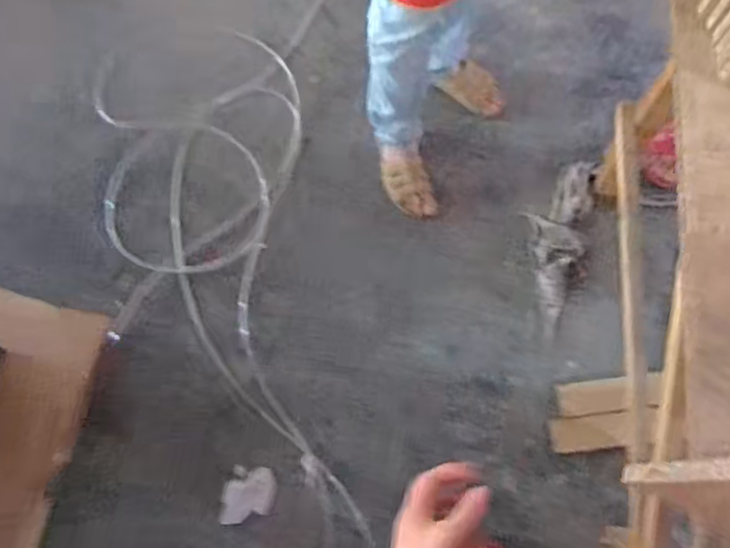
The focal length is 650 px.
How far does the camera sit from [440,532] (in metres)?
0.572

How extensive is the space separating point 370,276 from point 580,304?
45.1 centimetres

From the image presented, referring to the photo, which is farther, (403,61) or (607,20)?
(607,20)

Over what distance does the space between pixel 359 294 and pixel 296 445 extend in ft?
1.125

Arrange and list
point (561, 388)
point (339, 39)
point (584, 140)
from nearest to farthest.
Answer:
point (561, 388) < point (584, 140) < point (339, 39)

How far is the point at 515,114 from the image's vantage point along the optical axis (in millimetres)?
1516

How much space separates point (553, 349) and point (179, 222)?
0.890m

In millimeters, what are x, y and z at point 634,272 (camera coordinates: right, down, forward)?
(473, -2, 1132)

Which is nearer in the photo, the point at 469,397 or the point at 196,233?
the point at 469,397

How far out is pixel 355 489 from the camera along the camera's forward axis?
51.81 inches

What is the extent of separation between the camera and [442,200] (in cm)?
146.6

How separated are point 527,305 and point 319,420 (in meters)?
0.499

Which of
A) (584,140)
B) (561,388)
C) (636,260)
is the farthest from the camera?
(584,140)

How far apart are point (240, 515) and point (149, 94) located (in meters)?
1.167

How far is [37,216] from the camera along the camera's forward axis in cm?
170.4

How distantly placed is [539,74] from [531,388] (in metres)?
0.741

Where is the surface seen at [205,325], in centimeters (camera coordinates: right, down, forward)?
(-35.0, 11.3, 141.3)

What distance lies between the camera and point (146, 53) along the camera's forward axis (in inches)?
71.28

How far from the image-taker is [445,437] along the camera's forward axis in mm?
1349

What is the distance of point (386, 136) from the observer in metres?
1.395

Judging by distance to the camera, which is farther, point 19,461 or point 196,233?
point 196,233

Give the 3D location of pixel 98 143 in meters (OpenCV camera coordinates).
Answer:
(-0.728, -0.356, 1.765)

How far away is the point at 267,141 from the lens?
156.7 cm
